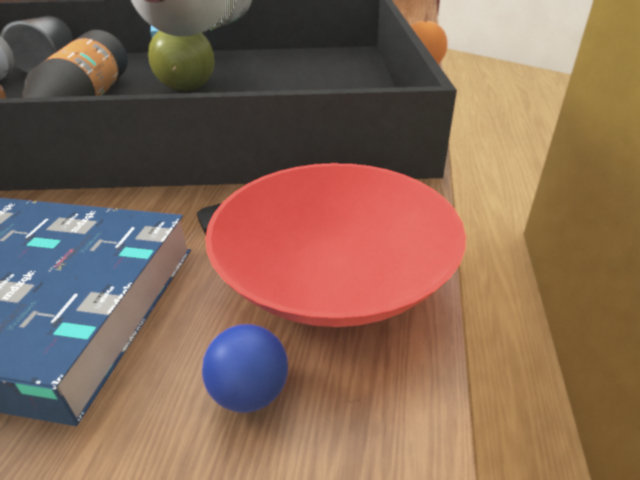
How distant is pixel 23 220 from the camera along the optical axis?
1.002 ft

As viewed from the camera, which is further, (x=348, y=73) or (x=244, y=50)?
(x=244, y=50)

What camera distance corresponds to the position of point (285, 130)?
1.205 feet

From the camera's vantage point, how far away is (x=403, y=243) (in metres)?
0.31

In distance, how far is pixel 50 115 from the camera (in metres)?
0.36

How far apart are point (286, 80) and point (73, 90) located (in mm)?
243

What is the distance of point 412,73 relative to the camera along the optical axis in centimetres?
46.3

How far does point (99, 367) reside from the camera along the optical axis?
236 mm

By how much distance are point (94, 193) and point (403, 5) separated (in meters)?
0.79

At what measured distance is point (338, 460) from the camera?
0.20 metres

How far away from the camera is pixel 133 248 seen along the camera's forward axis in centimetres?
27.9

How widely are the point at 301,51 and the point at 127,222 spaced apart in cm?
48.2

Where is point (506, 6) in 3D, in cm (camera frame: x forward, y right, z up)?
(255.3, 101.1, 126.6)

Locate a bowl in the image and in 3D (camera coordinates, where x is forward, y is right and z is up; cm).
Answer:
[335, 243], at (32.1, 1.1, -0.2)

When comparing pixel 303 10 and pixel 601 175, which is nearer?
pixel 303 10

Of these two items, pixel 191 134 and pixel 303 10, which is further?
pixel 303 10

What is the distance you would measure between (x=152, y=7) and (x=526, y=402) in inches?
36.57

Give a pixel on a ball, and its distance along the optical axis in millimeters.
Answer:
(245, 368), 202 millimeters

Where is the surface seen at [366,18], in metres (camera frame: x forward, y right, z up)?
(0.682, 0.067, 0.321)
